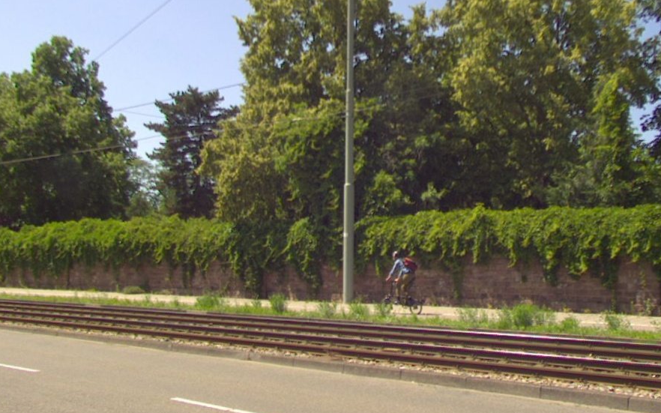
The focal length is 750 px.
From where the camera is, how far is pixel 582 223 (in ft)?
68.2

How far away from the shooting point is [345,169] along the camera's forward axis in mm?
26220

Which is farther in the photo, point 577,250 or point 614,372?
point 577,250

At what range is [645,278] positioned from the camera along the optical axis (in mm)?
19762

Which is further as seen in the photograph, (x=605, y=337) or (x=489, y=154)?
(x=489, y=154)

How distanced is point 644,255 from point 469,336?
6.99 metres

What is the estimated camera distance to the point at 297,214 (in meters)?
30.9

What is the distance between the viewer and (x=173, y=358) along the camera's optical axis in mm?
11372

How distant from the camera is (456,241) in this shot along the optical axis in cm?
2343

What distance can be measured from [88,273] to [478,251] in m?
22.4

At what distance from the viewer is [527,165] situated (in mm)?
29939

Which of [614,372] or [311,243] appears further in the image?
[311,243]

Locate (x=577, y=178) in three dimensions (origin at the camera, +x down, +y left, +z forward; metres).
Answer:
(-0.82, -7.60, 23.00)

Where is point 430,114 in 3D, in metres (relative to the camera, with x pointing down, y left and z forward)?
(-3.47, -3.89, 29.17)

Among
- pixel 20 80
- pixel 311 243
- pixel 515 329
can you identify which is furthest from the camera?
pixel 20 80

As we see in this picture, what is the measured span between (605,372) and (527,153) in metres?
22.1

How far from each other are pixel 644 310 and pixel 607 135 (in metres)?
5.58

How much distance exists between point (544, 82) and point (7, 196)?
39764mm

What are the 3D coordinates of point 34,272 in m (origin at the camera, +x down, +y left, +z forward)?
(3.56, 16.26, 41.15)

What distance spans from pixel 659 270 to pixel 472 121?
11236 millimetres

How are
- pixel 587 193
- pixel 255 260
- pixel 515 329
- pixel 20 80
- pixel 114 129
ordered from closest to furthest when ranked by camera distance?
pixel 515 329 < pixel 587 193 < pixel 255 260 < pixel 20 80 < pixel 114 129

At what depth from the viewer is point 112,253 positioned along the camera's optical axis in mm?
35630

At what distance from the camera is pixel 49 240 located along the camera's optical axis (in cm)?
3920
